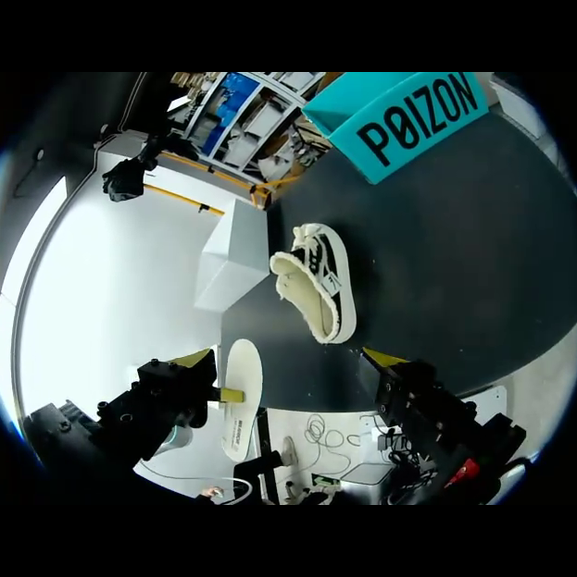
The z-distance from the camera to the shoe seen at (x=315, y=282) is 0.304 m.
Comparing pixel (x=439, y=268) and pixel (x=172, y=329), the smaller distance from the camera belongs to pixel (x=439, y=268).
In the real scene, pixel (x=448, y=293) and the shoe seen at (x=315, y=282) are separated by 0.209 m, point to point.
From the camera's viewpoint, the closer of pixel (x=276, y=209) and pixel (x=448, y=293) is pixel (x=448, y=293).
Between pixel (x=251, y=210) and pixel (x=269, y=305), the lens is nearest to pixel (x=269, y=305).
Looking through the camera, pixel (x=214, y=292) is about 0.662 m away.
